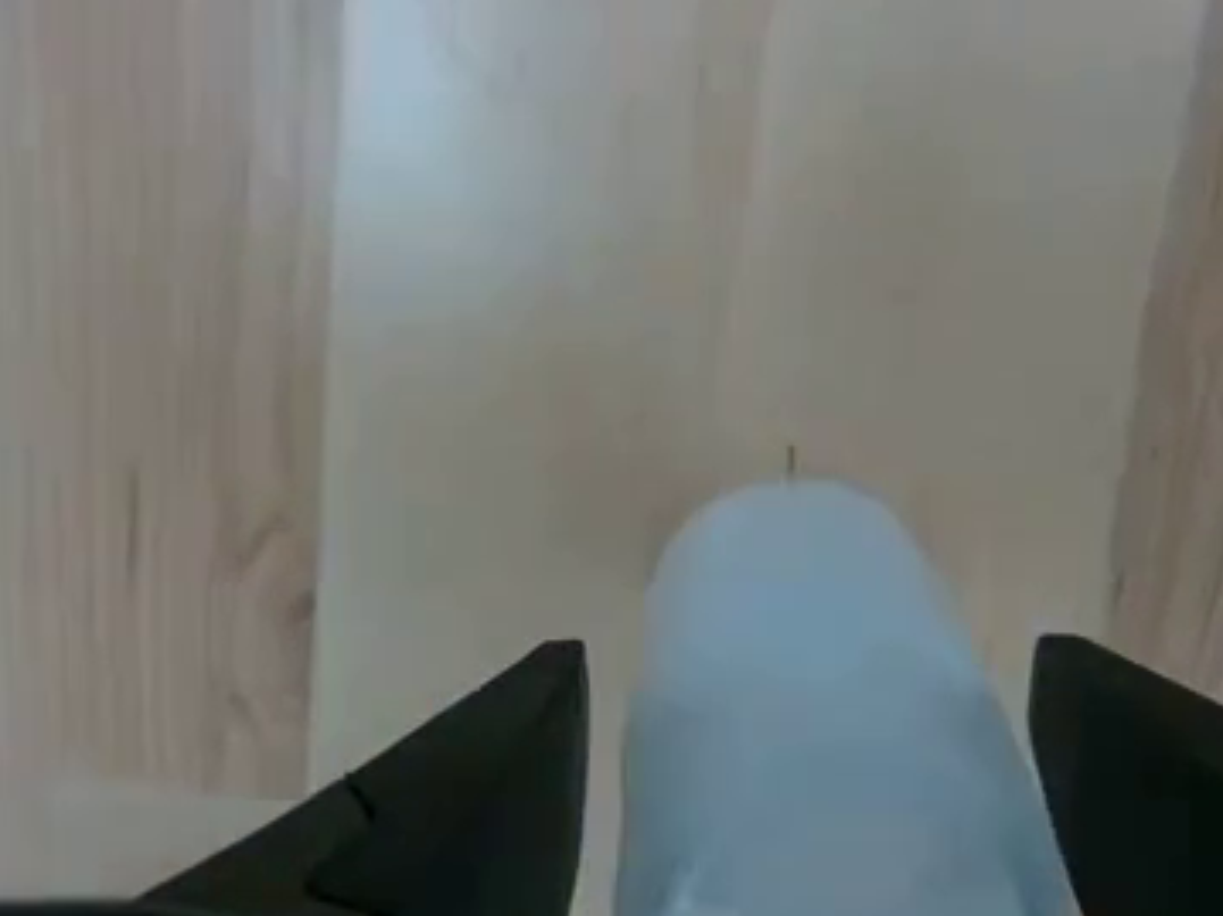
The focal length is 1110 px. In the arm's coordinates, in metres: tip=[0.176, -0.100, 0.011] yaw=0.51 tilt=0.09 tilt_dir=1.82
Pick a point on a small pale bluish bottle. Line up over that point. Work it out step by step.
Small pale bluish bottle: pixel (826, 791)
Going straight down, the gripper lands at: (811, 691)
Gap right in the picture ≈ -0.001 m
Gap up in the picture ≈ 0.002 m
Picture right, in the arm's axes = (cos(yaw), sin(yaw)) = (cos(0.51), sin(0.51)) = (0.873, 0.488)
Picture up, in the arm's axes = (-sin(yaw), cos(yaw)) = (-0.488, 0.873)
Move = gap right * picture right + gap up * picture up = -0.001 * (0.873, 0.488) + 0.002 * (-0.488, 0.873) = (-0.002, 0.001) m
Target = tip + move = (0.176, -0.100) + (-0.002, 0.001) = (0.174, -0.099) m
Distance to move = sqrt((-0.002)^2 + 0.001^2) = 0.002 m
Lined up to begin with (within 0.02 m)? 0.002 < 0.02, so yes
